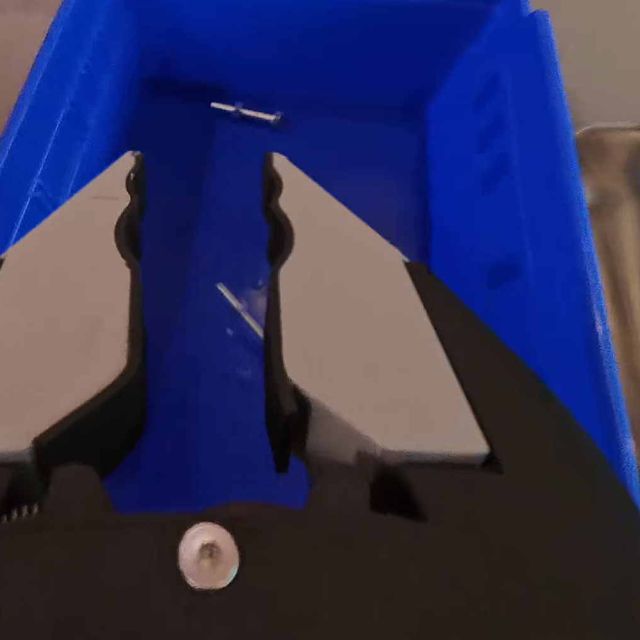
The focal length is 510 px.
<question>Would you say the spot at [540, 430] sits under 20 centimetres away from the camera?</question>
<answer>Yes</answer>
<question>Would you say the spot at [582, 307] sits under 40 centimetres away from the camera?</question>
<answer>Yes</answer>
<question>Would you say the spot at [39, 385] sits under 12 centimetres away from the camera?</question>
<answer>Yes</answer>
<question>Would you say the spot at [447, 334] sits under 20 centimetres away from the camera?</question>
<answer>Yes</answer>
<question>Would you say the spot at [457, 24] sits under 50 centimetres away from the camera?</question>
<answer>Yes</answer>
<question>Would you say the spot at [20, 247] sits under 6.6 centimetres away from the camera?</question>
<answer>No</answer>
